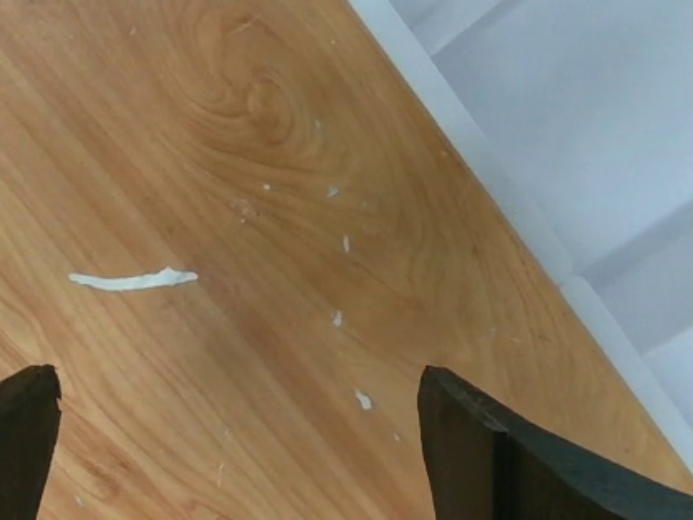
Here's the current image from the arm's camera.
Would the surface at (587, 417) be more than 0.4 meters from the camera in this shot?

nope

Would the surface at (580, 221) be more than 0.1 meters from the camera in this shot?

yep

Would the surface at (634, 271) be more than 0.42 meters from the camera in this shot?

nope

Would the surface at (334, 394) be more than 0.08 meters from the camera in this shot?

yep

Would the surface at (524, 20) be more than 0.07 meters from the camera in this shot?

yep

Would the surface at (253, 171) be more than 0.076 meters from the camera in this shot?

yep

